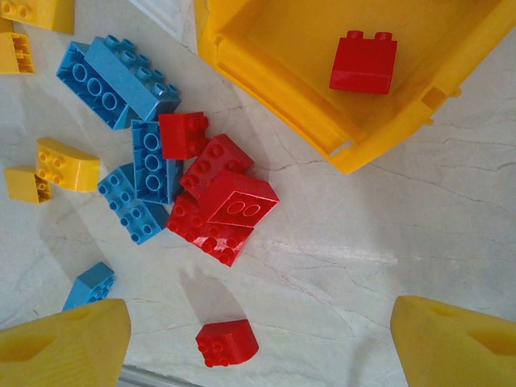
To give the red block at pixel (x=364, y=60) more sideways clearance from the red lego at pixel (x=183, y=131), which way should the red block at pixel (x=364, y=60) be slid in the image, right or left?
a) right
b) left
a
So that the arms' paths don't cross, which object should the left-hand arm in the image handle, the red block at pixel (x=364, y=60) or the red lego at pixel (x=183, y=131)?
a) the red lego
b) the red block
a
